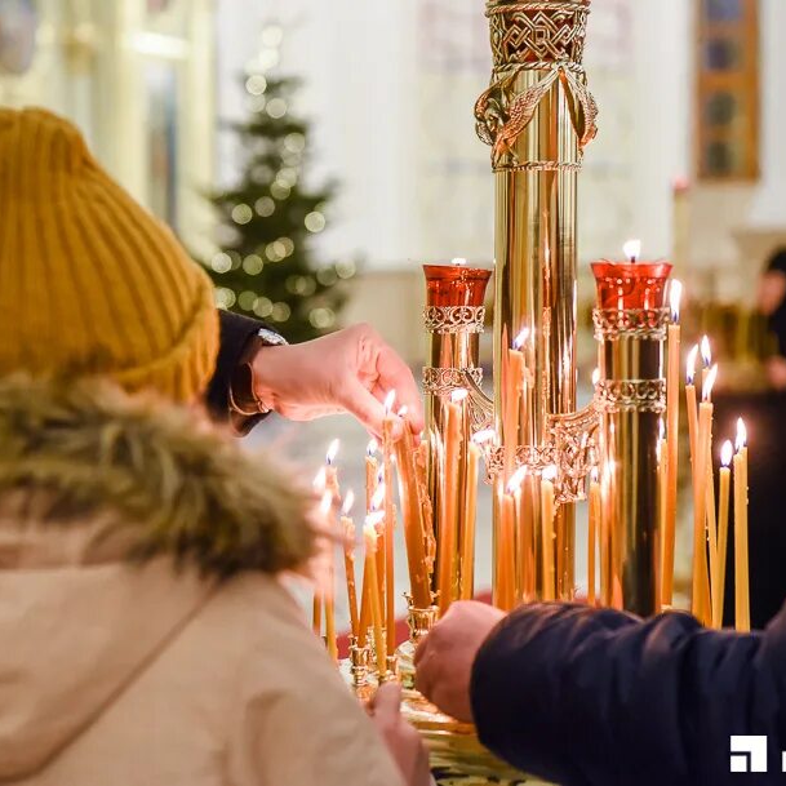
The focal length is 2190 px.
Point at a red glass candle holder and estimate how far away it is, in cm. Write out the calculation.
Location: (630, 284)
Endpoints: (596, 285), (667, 283)
Apparent size = sqrt((667 - 596)^2 + (285 - 283)^2) = 71 px
Actual size ≈ 6.0 cm
Depth = focal length * actual size / apparent size = 2190 * 6.0 / 71 = 185.1 cm
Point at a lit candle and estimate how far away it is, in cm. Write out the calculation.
Location: (671, 444)
Endpoints: (666, 604), (674, 279)
Apparent size = sqrt((674 - 666)^2 + (604 - 279)^2) = 325 px
Actual size ≈ 28.3 cm
Depth = focal length * actual size / apparent size = 2190 * 28.3 / 325 = 190.7 cm
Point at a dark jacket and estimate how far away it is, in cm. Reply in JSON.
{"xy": [727, 678], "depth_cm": 172.4}
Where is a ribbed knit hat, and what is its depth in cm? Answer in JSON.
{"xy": [62, 269], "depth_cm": 163.6}
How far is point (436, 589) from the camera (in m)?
2.083
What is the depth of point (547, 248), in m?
2.049
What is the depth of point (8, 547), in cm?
159.7
